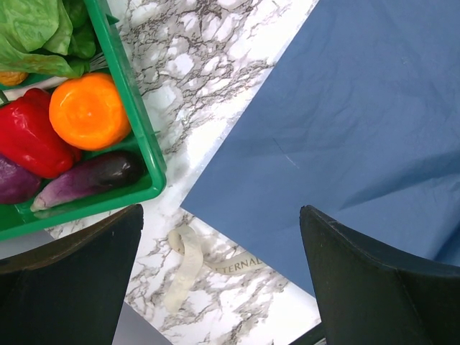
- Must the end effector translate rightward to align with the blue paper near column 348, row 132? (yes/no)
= yes
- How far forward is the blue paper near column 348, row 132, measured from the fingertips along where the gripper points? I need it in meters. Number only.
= 0.158
